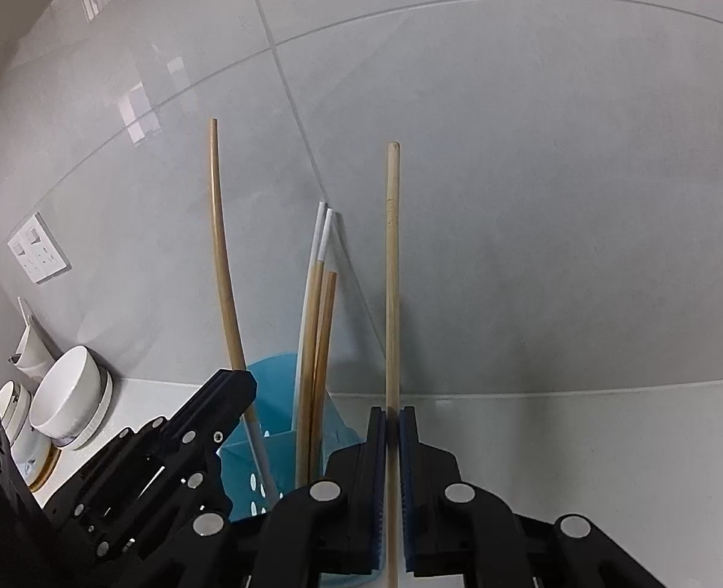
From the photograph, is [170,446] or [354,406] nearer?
[170,446]

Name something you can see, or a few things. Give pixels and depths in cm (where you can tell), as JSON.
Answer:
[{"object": "white counter", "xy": [627, 461], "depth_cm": 23.6}, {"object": "plain wooden chopstick", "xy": [392, 274]}]

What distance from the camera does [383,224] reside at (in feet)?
0.790

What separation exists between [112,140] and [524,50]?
297mm

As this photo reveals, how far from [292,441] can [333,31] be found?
0.820ft

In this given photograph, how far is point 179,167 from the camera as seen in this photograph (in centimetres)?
24.4

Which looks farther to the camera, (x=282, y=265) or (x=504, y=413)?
(x=504, y=413)

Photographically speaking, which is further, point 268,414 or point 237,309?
point 237,309

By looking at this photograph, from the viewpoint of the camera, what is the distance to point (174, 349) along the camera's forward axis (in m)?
0.419

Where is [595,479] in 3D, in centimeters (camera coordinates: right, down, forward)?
(19.6, 15.3, 23.7)

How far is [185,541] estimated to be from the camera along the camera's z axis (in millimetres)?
55

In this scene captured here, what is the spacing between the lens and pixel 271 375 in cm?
28.4

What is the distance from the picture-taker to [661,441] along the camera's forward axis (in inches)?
9.18

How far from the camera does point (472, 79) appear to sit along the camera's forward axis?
0.166 m

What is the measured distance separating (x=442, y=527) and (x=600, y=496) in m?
0.268

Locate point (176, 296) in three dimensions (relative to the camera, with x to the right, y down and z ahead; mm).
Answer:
(-189, -2, 347)

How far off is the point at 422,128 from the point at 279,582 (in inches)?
8.15

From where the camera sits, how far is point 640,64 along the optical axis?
0.125m
